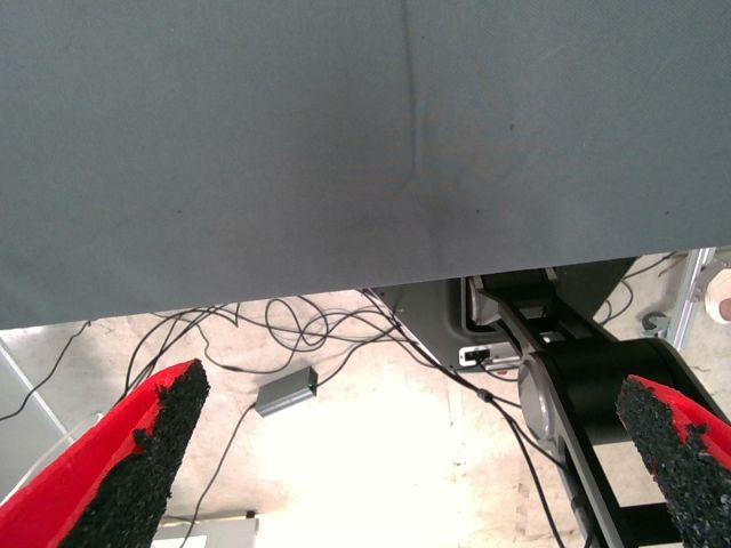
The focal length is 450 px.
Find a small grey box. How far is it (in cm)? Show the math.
Position in the image: (282, 393)
Opposite edges: (255, 404), (317, 378)
Apparent size = √((317 − 255)² + (404 − 378)²) = 67 px
Physical size ≈ 22.5 cm
Depth = focal length × physical size ÷ apparent size = 450 × 22.5 ÷ 67 = 151.1 cm
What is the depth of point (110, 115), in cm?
20.4
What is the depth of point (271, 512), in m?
1.898
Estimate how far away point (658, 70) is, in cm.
20.4
